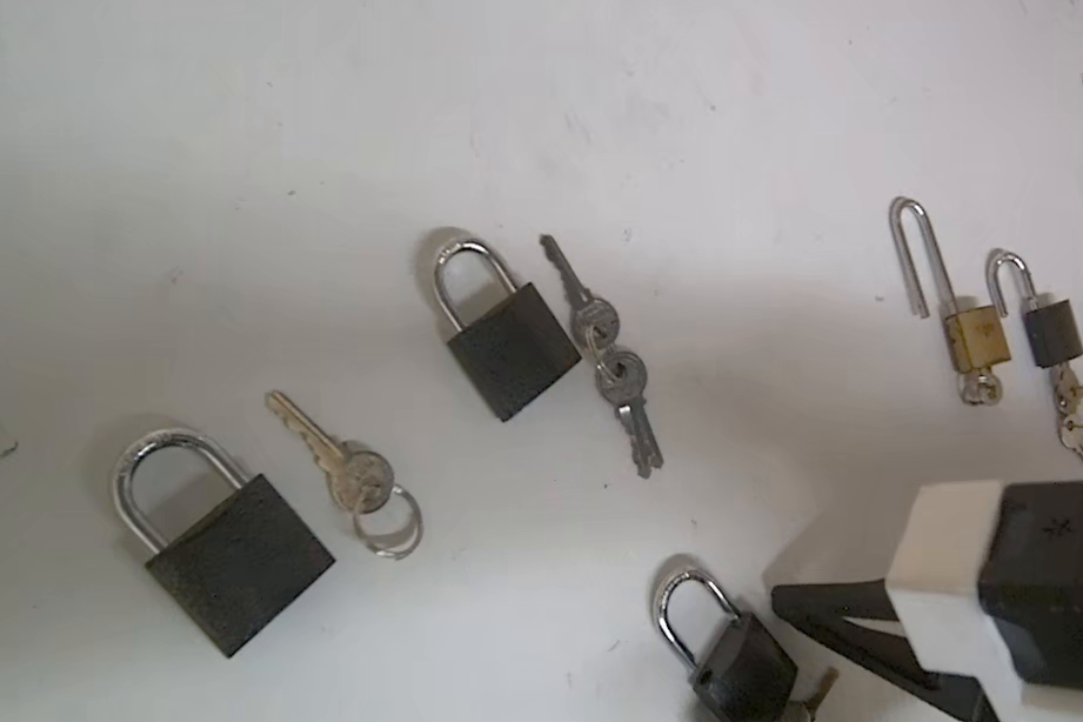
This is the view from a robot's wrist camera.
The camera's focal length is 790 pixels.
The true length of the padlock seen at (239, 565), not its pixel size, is 52 millimeters.
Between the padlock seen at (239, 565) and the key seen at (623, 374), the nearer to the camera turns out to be the padlock.
